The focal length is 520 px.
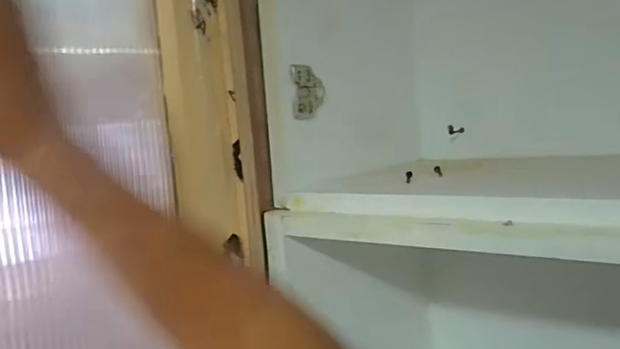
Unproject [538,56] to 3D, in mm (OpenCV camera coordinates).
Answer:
(232, -120, 526)

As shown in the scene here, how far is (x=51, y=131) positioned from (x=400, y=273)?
616mm

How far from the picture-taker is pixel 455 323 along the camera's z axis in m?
0.776

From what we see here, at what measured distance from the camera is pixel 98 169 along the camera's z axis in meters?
0.269

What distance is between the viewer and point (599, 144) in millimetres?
468

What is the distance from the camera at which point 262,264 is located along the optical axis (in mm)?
505

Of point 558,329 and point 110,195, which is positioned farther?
point 558,329

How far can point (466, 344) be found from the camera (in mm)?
764

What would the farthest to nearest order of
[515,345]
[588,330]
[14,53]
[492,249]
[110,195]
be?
[515,345] → [588,330] → [492,249] → [110,195] → [14,53]

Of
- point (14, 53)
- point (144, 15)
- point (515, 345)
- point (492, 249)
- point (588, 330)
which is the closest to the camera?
point (14, 53)

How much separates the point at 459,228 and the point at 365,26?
366 millimetres

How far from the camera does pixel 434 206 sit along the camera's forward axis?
1.510 feet

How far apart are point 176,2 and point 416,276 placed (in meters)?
0.536

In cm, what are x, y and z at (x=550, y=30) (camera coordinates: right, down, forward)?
(23.4, -14.0, 50.4)

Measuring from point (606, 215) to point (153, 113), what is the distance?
36.0cm

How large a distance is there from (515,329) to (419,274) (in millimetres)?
151

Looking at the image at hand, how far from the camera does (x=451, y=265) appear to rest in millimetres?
770

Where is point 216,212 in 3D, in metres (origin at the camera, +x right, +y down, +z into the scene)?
(-0.085, 0.034, 0.475)

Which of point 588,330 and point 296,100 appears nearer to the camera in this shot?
point 296,100

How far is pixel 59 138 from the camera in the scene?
25.9 cm

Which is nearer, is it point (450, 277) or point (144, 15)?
point (144, 15)

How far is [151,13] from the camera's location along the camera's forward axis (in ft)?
1.439

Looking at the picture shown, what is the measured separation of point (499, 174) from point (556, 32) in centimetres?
14.5
